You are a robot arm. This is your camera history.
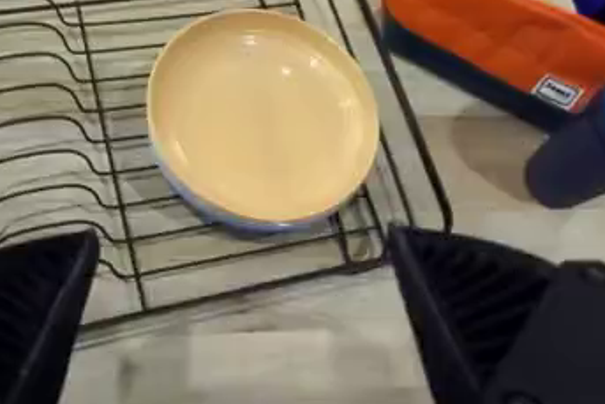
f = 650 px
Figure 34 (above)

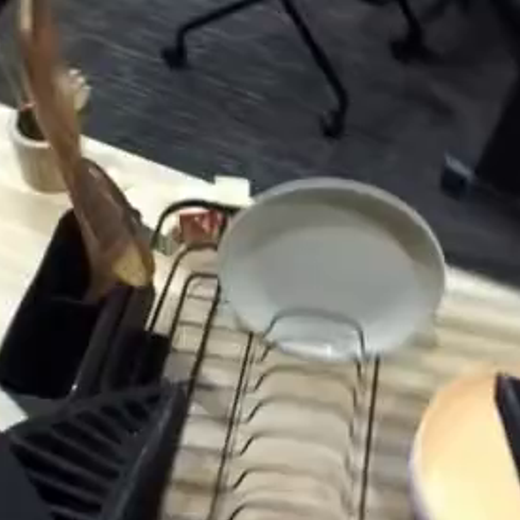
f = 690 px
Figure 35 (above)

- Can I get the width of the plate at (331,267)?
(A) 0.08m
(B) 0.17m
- (B) 0.17m
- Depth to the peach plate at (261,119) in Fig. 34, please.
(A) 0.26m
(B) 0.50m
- (B) 0.50m
